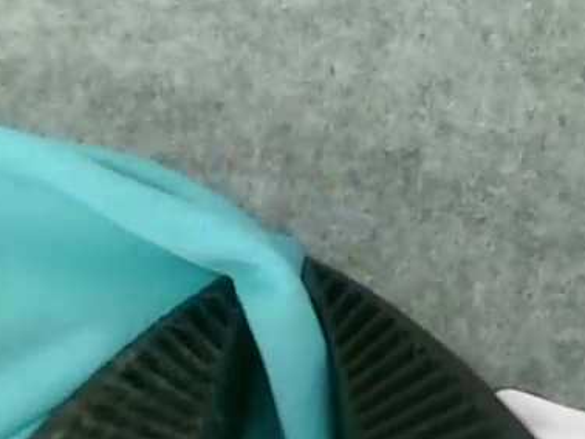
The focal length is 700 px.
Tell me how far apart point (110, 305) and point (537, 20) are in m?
0.102

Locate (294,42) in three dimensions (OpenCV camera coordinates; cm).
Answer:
(0.0, -3.7, 14.4)

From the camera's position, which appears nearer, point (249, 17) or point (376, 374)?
point (376, 374)

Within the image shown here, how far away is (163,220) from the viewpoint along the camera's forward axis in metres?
0.122

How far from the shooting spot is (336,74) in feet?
0.469

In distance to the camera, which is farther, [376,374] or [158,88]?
[158,88]

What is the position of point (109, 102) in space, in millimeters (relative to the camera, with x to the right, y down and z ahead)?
(-37, -24, 145)

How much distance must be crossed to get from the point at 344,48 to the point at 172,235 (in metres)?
0.054

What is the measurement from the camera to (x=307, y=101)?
14.3cm

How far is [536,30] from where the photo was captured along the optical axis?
14.2 cm

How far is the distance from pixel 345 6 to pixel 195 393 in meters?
0.085

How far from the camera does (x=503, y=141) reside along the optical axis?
140 mm

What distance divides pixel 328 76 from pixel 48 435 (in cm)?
8.5

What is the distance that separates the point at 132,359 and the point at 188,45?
6.8cm

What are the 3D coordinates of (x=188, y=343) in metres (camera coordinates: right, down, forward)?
(-0.016, 0.020, 0.113)

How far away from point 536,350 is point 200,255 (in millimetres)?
69

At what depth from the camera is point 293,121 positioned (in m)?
0.143

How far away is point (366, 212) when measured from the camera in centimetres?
14.1

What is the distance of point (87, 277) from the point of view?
13.0 centimetres

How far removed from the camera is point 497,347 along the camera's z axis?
0.450ft
